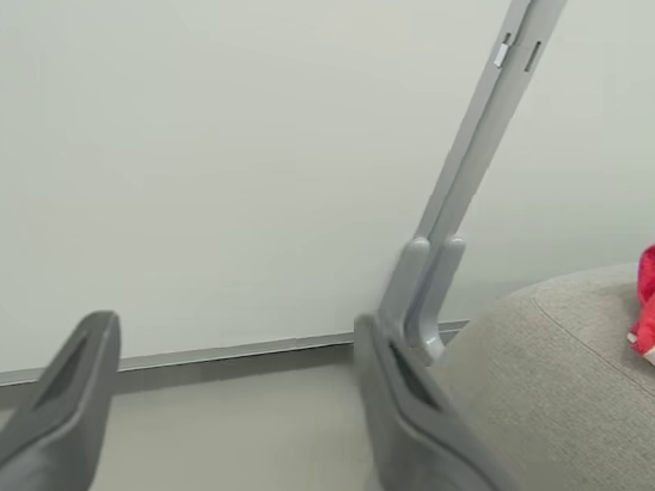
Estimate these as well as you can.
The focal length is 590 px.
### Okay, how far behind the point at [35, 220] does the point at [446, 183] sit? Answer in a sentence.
The distance from the camera to the point at [446, 183] exceeds that to the point at [35, 220] by 0.286 metres.

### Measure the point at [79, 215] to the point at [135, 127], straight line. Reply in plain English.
Straight-line distance, the point at [79, 215] to the point at [135, 127]: 0.101 metres.

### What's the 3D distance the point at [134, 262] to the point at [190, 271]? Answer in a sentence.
Measured in 3D, the distance from the point at [134, 262] to the point at [190, 271] is 0.070 metres.

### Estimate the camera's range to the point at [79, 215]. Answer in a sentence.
From the viewpoint of this photo, the point at [79, 215] is 0.532 metres away.

